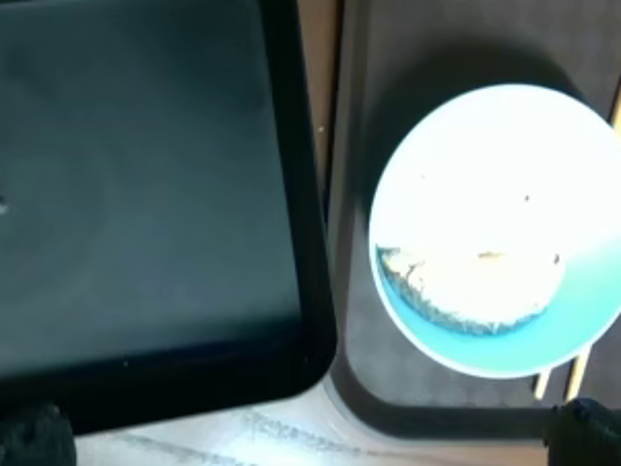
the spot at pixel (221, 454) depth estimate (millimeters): 322
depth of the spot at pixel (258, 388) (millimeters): 292
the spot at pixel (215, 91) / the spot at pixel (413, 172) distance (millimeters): 95
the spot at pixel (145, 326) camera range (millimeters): 305
